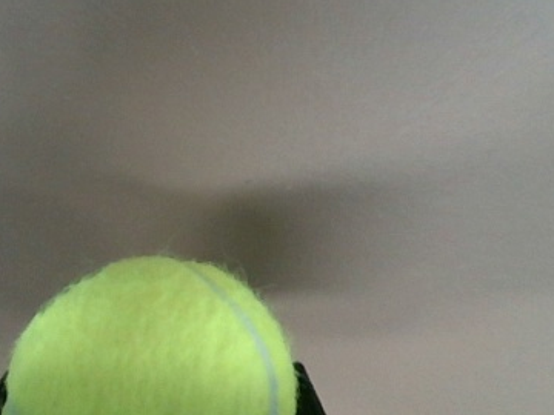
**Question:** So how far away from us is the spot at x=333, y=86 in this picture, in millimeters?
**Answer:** It's roughly 154 millimeters from the lens.

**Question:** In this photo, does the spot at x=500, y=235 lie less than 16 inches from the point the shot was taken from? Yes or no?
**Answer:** yes

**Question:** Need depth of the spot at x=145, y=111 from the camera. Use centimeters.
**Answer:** 15.4 centimeters from the camera.

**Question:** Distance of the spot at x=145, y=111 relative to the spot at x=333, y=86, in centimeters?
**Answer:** Roughly 4.9 centimeters in a straight line.

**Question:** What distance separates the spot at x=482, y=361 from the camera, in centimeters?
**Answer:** I'd say 21.9 centimeters.

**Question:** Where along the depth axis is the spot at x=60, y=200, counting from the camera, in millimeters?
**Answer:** Roughly 169 millimeters from the viewpoint.

